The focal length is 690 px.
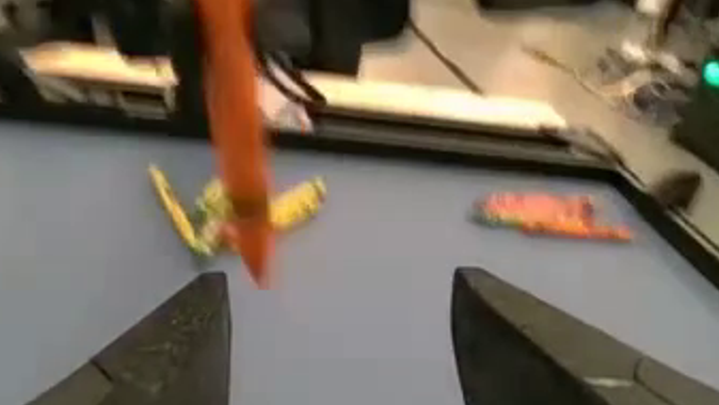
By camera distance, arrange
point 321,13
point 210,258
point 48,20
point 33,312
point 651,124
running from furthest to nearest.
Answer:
1. point 651,124
2. point 210,258
3. point 33,312
4. point 48,20
5. point 321,13

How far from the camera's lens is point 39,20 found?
186 mm

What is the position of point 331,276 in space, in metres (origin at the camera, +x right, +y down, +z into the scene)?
(-0.019, 0.045, 0.431)

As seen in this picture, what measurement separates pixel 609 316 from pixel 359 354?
18.2cm

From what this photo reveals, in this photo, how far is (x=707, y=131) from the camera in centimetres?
346.5

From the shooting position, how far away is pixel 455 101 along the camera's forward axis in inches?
29.44

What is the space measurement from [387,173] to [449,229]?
8.4cm

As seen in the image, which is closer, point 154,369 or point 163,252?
point 154,369

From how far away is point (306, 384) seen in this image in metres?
0.342

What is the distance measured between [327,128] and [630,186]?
0.268m

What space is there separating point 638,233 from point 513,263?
0.146 meters

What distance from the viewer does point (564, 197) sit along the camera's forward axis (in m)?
0.611

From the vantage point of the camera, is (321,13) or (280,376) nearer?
(321,13)

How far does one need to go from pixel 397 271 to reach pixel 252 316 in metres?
0.112

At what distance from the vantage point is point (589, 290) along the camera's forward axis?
0.485 m

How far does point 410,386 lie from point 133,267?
0.169m

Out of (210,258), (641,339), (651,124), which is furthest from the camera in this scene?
(651,124)

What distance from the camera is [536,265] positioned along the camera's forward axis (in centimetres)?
50.1

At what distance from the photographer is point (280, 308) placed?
392 millimetres

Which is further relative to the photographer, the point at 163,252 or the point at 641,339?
the point at 641,339

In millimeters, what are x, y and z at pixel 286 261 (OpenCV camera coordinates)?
(-47, 37, 434)

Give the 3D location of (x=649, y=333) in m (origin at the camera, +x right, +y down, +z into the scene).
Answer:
(0.178, 0.082, 0.457)

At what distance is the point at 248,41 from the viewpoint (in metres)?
0.108
